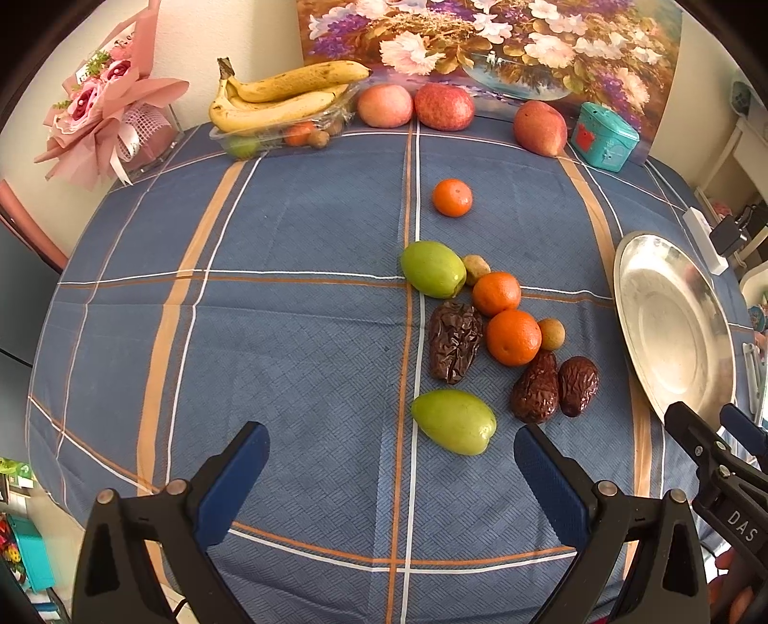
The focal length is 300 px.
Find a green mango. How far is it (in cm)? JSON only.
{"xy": [457, 421], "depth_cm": 15.6}
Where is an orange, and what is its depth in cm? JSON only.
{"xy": [513, 334], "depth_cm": 17.5}
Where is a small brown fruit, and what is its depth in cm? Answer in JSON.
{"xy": [553, 332], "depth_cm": 18.3}
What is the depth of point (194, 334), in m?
0.21
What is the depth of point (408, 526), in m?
0.16
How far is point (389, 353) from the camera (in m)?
0.20
